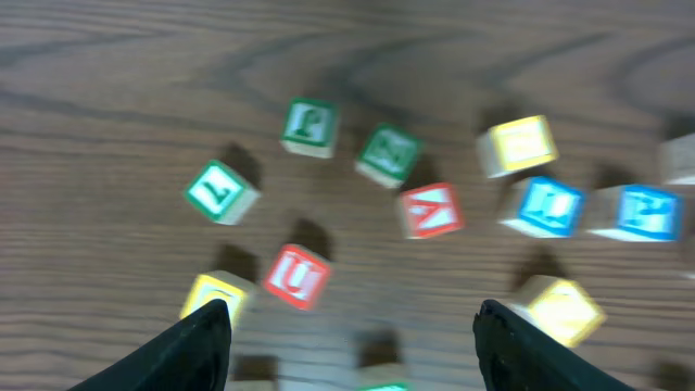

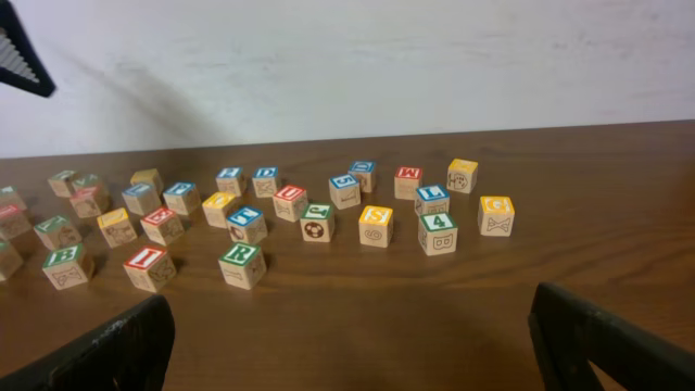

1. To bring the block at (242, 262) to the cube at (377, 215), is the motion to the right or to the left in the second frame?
right
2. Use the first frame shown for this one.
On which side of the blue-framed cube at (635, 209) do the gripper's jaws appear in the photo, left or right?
left
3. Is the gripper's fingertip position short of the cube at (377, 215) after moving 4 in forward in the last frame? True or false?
true
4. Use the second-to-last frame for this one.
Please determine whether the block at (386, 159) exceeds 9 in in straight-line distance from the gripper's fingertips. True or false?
false
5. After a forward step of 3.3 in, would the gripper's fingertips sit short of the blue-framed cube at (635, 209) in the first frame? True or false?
true
